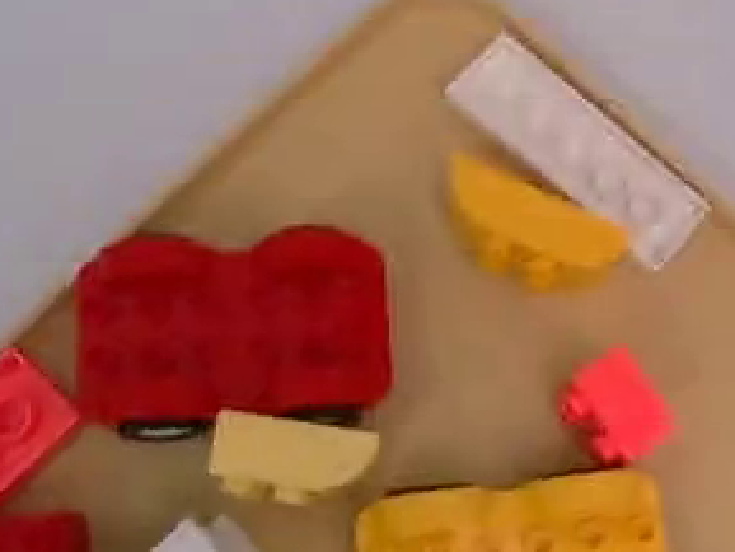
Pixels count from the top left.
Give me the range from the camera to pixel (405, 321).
0.343 m
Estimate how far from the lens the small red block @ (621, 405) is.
0.302 m
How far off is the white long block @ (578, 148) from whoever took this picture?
0.345 m
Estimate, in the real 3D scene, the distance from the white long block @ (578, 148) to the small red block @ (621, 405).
0.096 m
